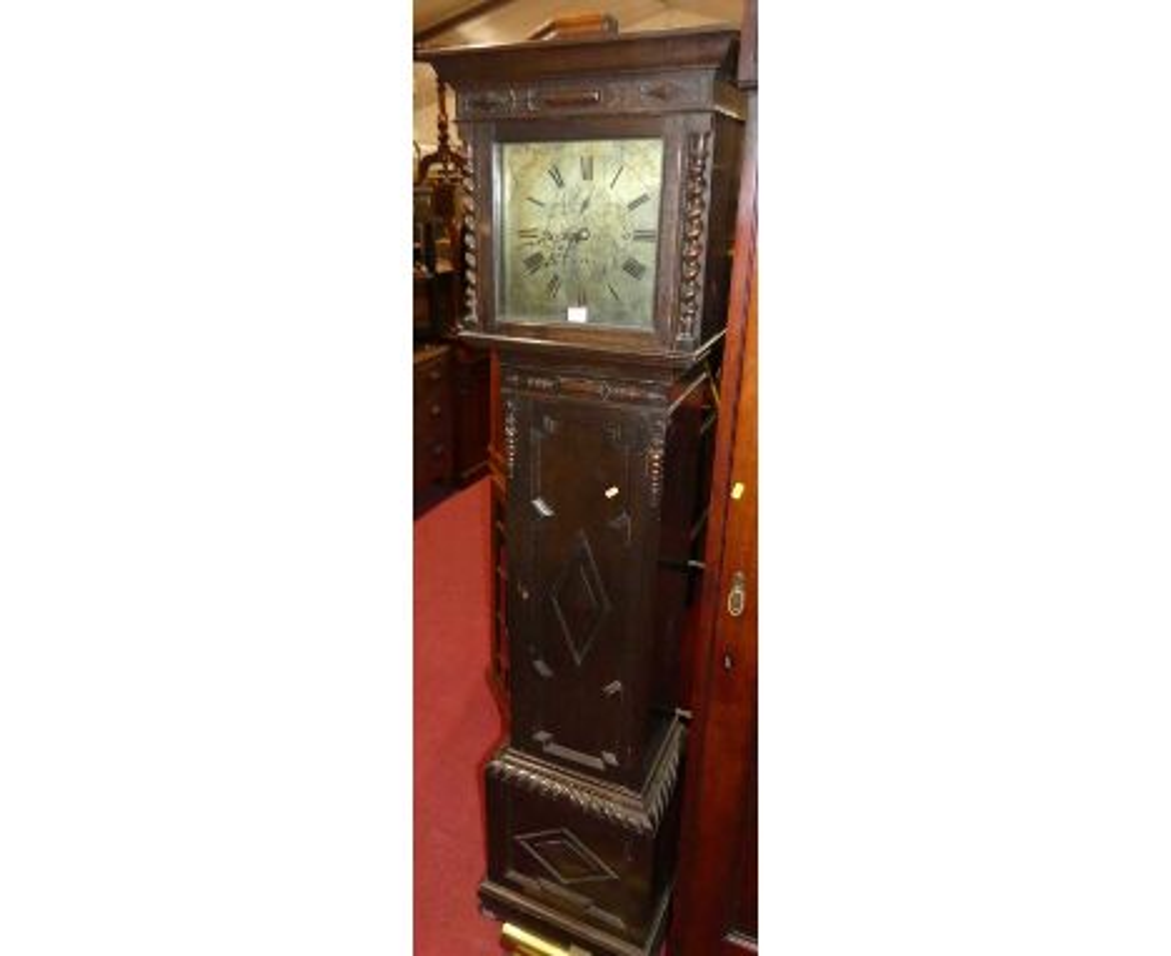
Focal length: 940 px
The carved frieze located at 589,98 and the wooden chest of drawers located at 434,416 are 3.30 metres apart.
Physically, the carved frieze located at 589,98 is about 0.42 metres in length.
Comparing how far the carved frieze located at 589,98 and the geometric moulded panel located at 579,599 are from the camera, the nearer is the carved frieze.
Measured end to end, the geometric moulded panel located at 579,599 is approximately 0.26 metres.
Measured across, the geometric moulded panel located at 579,599 comes to 0.12 metres.
The square silvered dial located at 579,231 is approximately 0.28 metres in width.
In this image, the depth of the wooden chest of drawers is roughly 4.75 metres.
